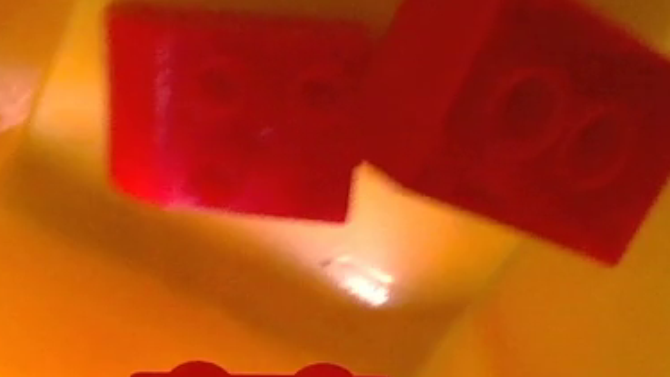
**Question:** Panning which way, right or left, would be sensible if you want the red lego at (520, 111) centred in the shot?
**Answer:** right

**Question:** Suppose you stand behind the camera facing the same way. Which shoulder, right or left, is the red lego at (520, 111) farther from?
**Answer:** left

